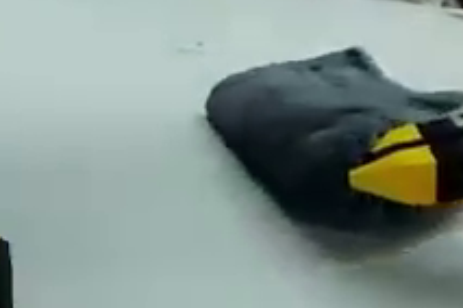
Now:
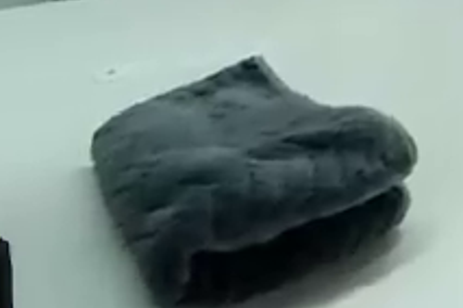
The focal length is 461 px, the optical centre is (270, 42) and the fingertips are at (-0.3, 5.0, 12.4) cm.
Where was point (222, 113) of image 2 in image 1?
[343, 84]
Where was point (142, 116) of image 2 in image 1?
[269, 75]
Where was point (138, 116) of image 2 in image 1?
[264, 75]
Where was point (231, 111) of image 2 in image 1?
[349, 84]
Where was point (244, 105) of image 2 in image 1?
[358, 82]
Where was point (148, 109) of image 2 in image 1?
[272, 72]
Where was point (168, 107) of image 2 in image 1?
[290, 73]
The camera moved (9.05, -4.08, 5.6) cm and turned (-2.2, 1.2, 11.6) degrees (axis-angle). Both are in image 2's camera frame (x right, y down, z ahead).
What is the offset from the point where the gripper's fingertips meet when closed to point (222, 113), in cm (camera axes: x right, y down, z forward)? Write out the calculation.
Same point in image 1: (343, 84)
Lens distortion: small
Without the rotation = (343, 84) rotated by (2.2, -1.2, -11.6) degrees = (338, 52)
Parallax in x = 338 − 222 = 116 px
Pixels from centre = 338 − 270 = 68 px
Depth = (focal length × move right − pixels from centre × move ahead) ÷ parallax = (461 × 9.05 − 68 × 5.6) ÷ 116 = (4172.05 − 380.8) ÷ 116 = 3791.25 ÷ 116 = 32.7 cm
Right of the camera ≈ -3.4 cm
Down from the camera ≈ 5.2 cm
Offset = (right, down, depth) − fingertips = (-3.4, 5.2, 32.7) − (-0.3, 5.0, 12.4) = (-3.1, 0.2, 20.3) cm
Would the fingertips close on that exact spot? no
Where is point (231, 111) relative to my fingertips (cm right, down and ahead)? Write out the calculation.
Same point in image 1: (349, 84)
Lens distortion: small
Without the rotation = (349, 84) rotated by (2.2, -1.2, -11.6) degrees = (344, 51)
Parallax in x = 344 − 231 = 113 px
Pixels from centre = 344 − 270 = 74 px
Depth = (focal length × move right − pixels from centre × move ahead) ÷ parallax = (461 × 9.05 − 74 × 5.6) ÷ 113 = (4172.05 − 414.4) ÷ 113 = 3757.65 ÷ 113 = 33.3 cm
Right of the camera = (x − centre x) × depth ÷ focal length = (231 − 270) × 33.3 ÷ 461 = -2.8 cm
Down from the camera = (y − centre y) × depth ÷ focal length = (111 − 42) × 33.3 ÷ 461 = 5.0 cm
Offset = (right, down, depth) − fingertips = (-2.8, 5.0, 33.3) − (-0.3, 5.0, 12.4) = (-2.5, 0.0, 20.9) cm
Would the fingertips close on that exact spot? no
